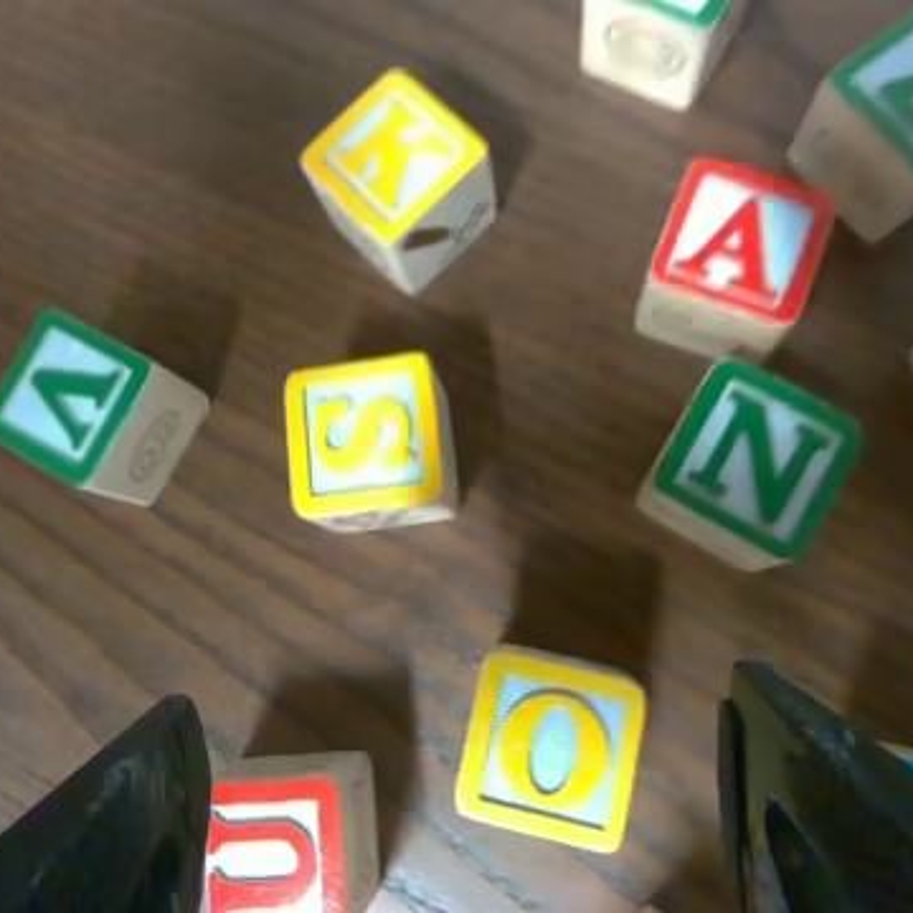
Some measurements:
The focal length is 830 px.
If a marble started at the wooden cube at (97, 414) and rolled straight toward the left edge of the photo, would it cross the photo's centre line?
=> no
Looking from the bottom of the picture upward, is the wooden cube at (97, 414) seen later than the yellow block at (559, 711)?
=> yes
In normalised coordinates running from -1 at the left edge to +1 at the right edge, is the wooden cube at (97, 414)'s horizontal coordinate positive or negative?
=> negative
